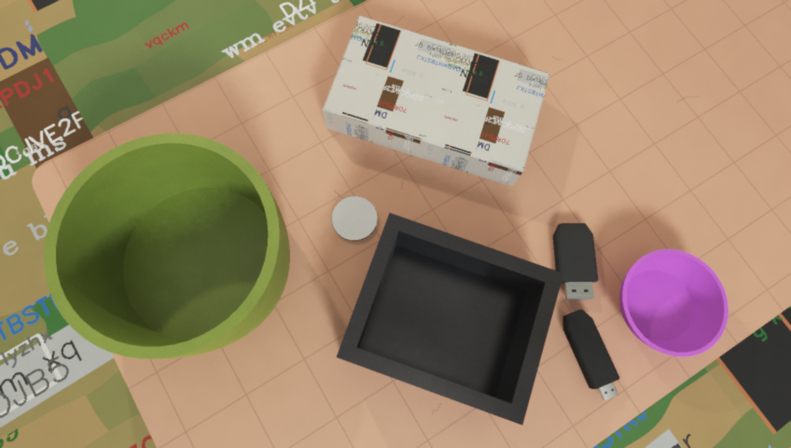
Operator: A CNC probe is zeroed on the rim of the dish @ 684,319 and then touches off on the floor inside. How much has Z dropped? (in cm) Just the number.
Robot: 1.6
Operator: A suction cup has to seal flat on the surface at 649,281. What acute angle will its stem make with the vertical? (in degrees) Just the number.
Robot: 0
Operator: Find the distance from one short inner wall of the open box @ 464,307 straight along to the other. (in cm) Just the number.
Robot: 7.0
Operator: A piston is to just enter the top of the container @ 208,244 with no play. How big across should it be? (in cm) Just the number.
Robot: 8.7
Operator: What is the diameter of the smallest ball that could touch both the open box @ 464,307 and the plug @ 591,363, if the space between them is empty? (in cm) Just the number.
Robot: 1.6
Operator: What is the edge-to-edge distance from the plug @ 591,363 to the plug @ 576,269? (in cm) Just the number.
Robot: 0.5
